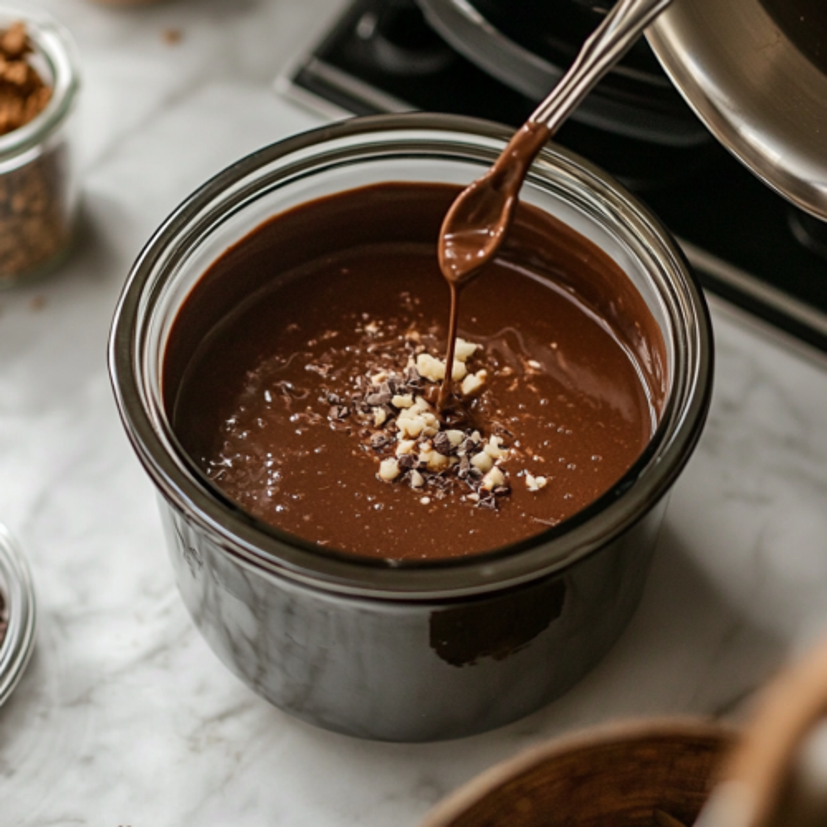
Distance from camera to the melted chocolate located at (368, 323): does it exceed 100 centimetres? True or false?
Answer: False
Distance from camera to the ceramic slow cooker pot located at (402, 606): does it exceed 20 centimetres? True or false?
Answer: True
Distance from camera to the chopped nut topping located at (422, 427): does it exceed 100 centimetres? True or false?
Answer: False
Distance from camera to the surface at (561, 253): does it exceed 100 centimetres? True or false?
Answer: False
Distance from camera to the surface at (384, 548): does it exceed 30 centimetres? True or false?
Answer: True
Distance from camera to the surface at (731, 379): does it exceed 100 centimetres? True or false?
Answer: False
